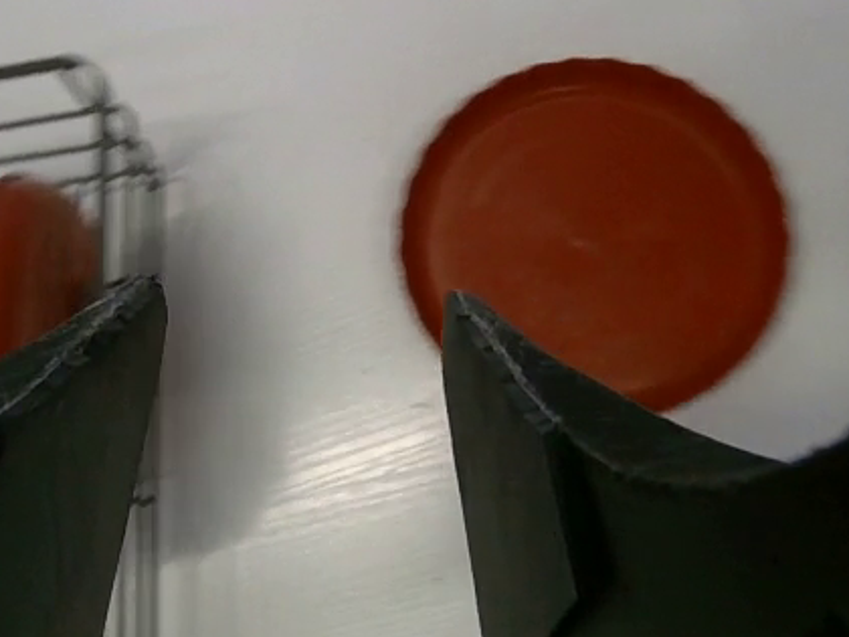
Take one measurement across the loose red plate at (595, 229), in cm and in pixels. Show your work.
Real size ≈ 17.1 cm
Edges: (417, 167), (784, 279)
Size in the image = √((784 - 417)² + (279 - 167)²) = 384 px
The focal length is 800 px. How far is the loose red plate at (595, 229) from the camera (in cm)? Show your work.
Depth = focal length · real size / size in the image = 800 · 17.1 / 384 = 35.6 cm
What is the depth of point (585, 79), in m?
0.392
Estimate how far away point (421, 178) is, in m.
0.395
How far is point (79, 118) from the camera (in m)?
0.477
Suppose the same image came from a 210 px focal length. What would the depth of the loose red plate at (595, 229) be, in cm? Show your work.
Depth = focal length · real size / size in the image = 210 · 17.1 / 384 = 9.4 cm
